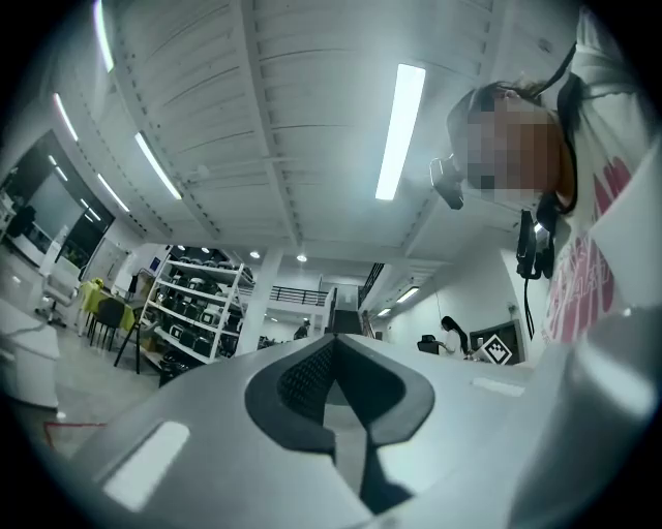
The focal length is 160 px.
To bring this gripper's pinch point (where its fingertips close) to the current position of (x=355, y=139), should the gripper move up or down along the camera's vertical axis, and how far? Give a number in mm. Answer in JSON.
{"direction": "up", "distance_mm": 1286}

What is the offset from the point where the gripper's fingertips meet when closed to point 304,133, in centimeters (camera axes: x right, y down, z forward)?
(-29.7, -136.6, 124.9)

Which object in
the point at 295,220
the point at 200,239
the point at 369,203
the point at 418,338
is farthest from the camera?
the point at 418,338

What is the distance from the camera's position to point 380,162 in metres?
1.551

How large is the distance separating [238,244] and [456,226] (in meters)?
3.993

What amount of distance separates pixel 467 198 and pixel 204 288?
13.396ft

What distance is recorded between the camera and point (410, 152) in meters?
1.384

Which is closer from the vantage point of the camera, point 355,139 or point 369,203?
point 355,139

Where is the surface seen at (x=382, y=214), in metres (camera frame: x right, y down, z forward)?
(0.731, -0.666, 2.196)

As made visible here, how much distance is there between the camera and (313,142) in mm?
1433

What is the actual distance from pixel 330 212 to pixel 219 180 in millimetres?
1744

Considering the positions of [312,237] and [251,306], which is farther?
[312,237]

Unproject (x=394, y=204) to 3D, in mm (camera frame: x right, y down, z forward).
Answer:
(856, -767, 2009)

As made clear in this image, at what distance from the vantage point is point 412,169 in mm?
1549

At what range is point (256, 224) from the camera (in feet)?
8.826

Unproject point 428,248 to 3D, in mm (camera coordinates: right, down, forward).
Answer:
(1799, -207, 2655)

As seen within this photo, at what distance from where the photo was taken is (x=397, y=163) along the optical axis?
1.161 m

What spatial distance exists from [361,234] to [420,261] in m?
1.242

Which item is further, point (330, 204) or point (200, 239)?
point (200, 239)

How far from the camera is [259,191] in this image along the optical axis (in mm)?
2050

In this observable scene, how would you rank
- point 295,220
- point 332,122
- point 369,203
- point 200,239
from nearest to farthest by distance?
1. point 332,122
2. point 369,203
3. point 295,220
4. point 200,239

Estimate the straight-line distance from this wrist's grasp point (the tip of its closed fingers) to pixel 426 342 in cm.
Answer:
386.5

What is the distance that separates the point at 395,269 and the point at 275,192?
2.655 m

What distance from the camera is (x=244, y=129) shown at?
1.293 m

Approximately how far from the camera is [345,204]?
83.59 inches

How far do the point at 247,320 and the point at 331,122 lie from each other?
2.755 metres

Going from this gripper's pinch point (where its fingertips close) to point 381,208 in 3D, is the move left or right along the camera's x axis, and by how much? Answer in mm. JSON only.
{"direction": "right", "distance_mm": 681}
